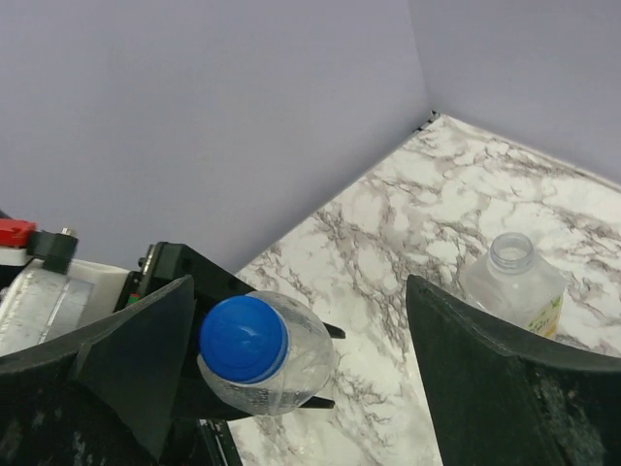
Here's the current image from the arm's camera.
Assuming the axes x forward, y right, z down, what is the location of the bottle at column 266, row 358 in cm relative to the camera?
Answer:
(13.4, -1.7, 4.3)
